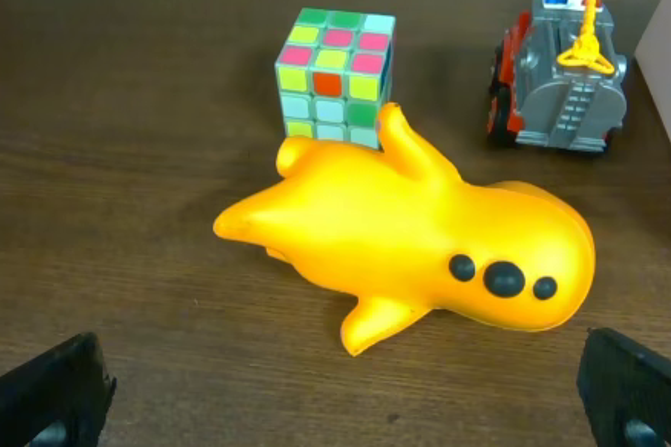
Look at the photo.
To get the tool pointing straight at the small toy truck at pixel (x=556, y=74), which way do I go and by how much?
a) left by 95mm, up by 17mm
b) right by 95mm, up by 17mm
b
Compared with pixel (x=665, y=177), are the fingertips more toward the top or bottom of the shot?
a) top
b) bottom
b
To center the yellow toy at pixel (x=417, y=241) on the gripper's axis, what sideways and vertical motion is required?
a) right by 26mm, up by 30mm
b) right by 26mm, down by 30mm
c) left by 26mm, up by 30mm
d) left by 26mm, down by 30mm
b
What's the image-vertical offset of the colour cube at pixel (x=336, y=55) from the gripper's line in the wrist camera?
up by 17mm
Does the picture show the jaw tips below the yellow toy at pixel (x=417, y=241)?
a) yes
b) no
a
